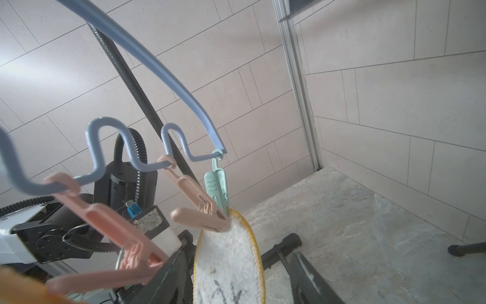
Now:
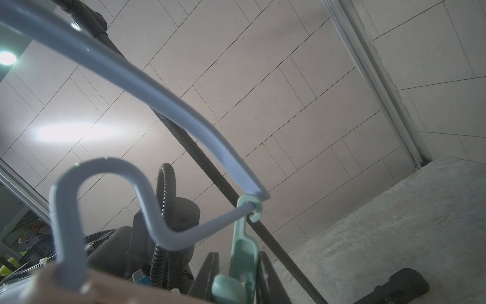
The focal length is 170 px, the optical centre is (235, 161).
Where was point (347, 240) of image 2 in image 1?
[263, 216]
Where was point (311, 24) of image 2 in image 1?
[269, 44]
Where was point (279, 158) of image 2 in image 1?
[225, 147]
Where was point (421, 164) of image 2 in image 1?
[316, 169]
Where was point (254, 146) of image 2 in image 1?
[205, 132]
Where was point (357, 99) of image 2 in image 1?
[289, 114]
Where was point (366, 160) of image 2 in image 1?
[286, 160]
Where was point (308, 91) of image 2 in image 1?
[257, 98]
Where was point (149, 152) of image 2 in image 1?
[90, 113]
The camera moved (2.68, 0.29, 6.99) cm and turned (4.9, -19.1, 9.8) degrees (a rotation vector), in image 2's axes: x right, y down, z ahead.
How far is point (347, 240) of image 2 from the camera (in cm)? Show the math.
In image 1: (263, 216)
Lens distortion: small, but non-square pixels can throw off triangulation
Estimated depth ≈ 43.6 cm
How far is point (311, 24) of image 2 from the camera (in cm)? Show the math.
In image 1: (269, 44)
Lens distortion: small, but non-square pixels can throw off triangulation
Estimated depth ≈ 43.2 cm
